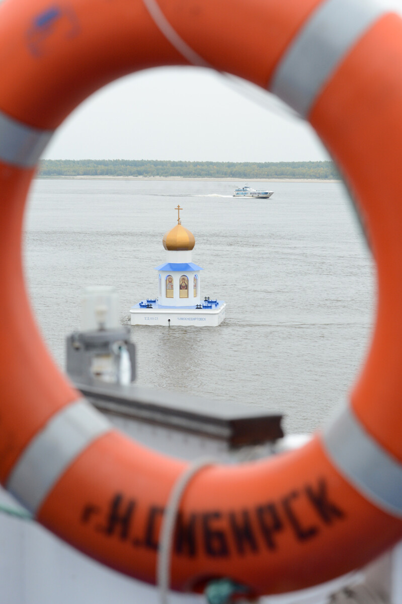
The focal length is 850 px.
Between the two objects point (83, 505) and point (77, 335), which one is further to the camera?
point (77, 335)

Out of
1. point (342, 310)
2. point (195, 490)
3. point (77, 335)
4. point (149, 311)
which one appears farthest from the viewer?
point (342, 310)

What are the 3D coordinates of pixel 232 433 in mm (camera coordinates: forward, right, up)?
(2857, 105, -439)

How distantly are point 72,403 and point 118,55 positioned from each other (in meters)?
1.07

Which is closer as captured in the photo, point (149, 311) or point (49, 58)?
point (49, 58)

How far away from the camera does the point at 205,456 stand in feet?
9.80

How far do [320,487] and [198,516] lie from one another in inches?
14.1

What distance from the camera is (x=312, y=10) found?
2266mm

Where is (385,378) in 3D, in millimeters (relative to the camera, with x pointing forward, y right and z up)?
(2141, 462, -193)

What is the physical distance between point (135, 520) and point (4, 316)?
779 mm

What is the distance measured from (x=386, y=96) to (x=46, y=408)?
4.44 feet

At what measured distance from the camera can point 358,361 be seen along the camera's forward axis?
29.6m

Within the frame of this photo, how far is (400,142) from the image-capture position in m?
2.14

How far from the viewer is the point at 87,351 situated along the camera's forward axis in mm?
3691

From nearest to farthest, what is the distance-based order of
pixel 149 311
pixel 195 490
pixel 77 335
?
1. pixel 195 490
2. pixel 77 335
3. pixel 149 311

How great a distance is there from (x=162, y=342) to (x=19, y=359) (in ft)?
101

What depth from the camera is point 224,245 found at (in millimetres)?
74750

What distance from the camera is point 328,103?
2262 millimetres

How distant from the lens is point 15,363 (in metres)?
2.68

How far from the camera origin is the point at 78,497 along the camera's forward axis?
8.20ft

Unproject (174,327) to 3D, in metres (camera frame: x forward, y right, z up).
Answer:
(34.44, -1.08, -1.03)

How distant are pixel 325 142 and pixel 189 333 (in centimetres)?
3173

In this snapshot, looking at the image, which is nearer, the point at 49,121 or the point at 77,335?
the point at 49,121
